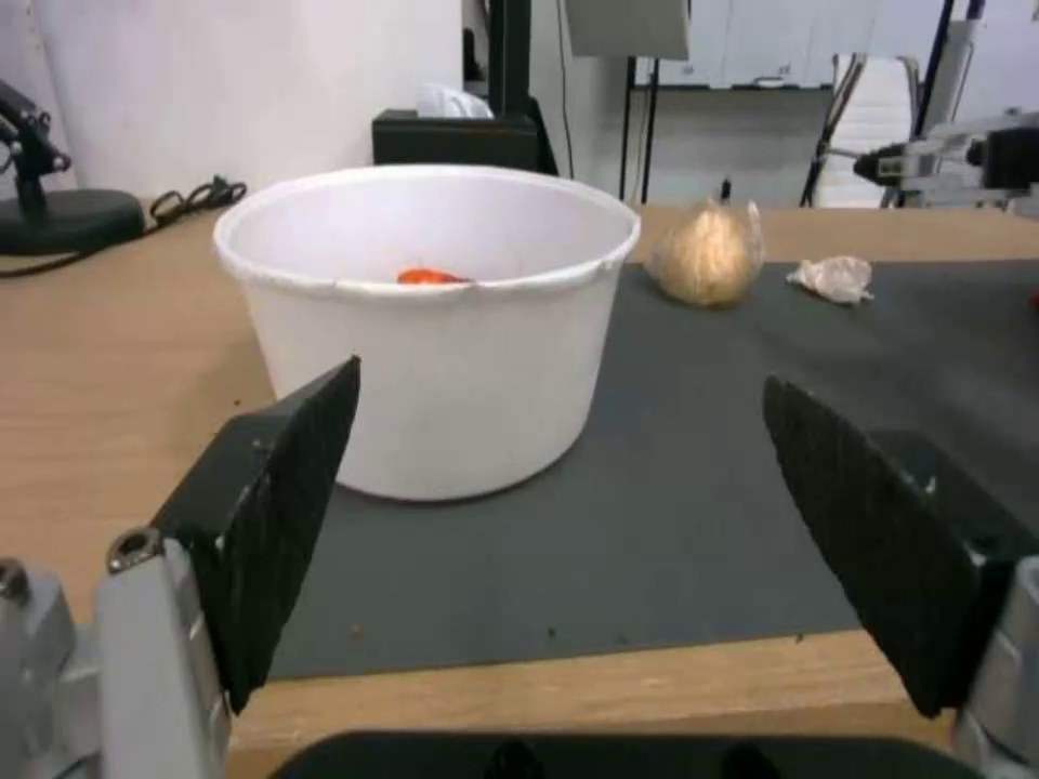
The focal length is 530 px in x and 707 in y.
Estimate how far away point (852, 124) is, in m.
2.279
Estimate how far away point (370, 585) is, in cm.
22.7
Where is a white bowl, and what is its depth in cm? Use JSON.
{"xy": [482, 369], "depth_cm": 22.7}
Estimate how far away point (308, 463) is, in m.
0.102
